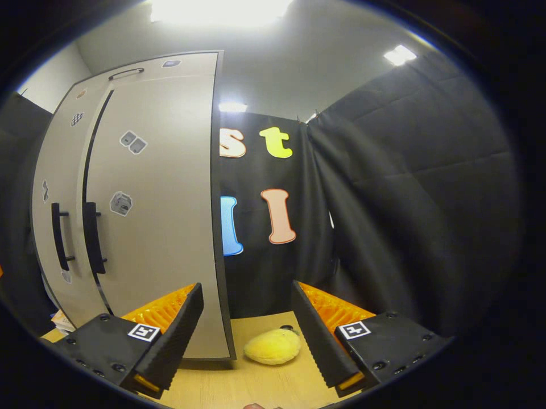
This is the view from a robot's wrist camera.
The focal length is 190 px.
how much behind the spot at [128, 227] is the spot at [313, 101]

Depth difference is 98.8 cm.

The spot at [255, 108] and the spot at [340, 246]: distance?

Roughly 120.4 cm in a straight line.

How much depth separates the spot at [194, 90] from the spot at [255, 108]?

Just about 90.4 cm.

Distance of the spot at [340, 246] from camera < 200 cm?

yes

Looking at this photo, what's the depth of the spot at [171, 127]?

Approximately 26.1 cm.

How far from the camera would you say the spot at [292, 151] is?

108.9 cm, roughly.

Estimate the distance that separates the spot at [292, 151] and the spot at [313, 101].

Straight line: 62.8 cm.

